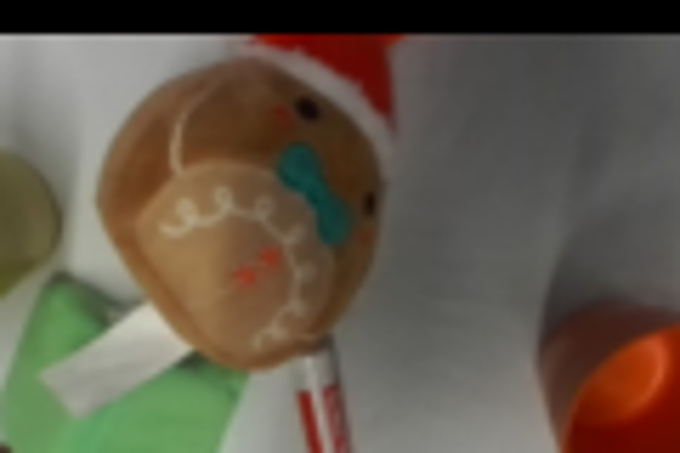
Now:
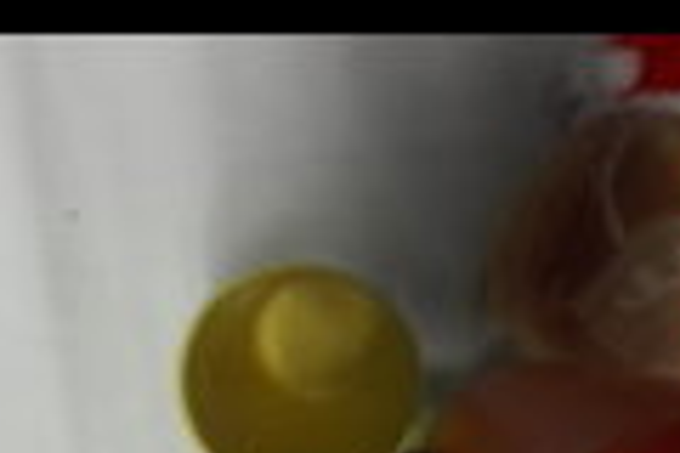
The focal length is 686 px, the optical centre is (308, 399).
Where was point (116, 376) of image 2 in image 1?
out of view
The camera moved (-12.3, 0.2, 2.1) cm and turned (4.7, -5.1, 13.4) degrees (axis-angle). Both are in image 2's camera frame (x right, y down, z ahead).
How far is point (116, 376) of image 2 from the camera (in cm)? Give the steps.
Same point in image 1: out of view, so can't triangulate
Depth ≈ 30.2 cm
